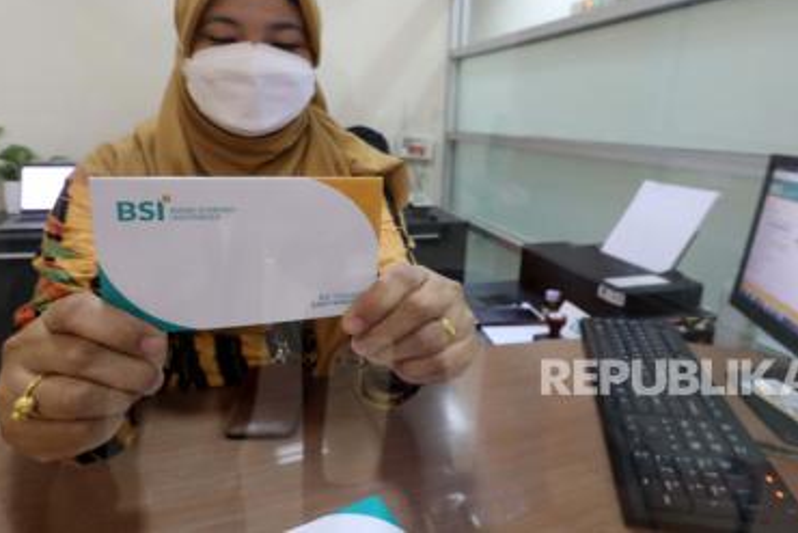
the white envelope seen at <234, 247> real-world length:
8.0 in
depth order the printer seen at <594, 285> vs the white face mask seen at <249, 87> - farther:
the printer
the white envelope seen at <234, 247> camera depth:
16.5 in
